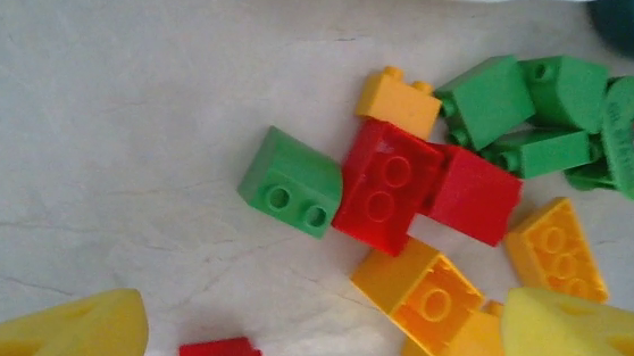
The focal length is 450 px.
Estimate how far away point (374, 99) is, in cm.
18.6
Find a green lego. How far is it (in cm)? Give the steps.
Position in the image: (486, 101)
Opposite edges: (448, 125), (524, 80)
Size in pixels = √((524 - 448)² + (125 - 80)²) = 88 px
Real size ≈ 4.3 cm
Distance = focal length · real size / size in pixels = 450 · 4.3 / 88 = 22.0 cm
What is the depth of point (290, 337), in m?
0.198
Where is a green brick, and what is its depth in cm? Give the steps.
Position in the image: (292, 182)
Opposite edges: (254, 161), (337, 206)
Size in pixels = √((337 - 254)² + (206 - 161)²) = 94 px
Real size ≈ 3.7 cm
Distance = focal length · real size / size in pixels = 450 · 3.7 / 94 = 17.7 cm
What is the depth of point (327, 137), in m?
0.197
